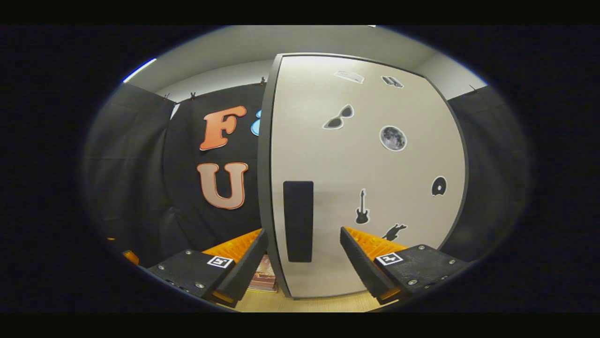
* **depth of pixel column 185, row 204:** 61 cm
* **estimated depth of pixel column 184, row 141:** 58 cm
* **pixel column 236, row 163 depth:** 71 cm
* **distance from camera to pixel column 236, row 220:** 74 cm
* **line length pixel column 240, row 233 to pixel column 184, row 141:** 73 cm
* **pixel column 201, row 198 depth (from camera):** 67 cm
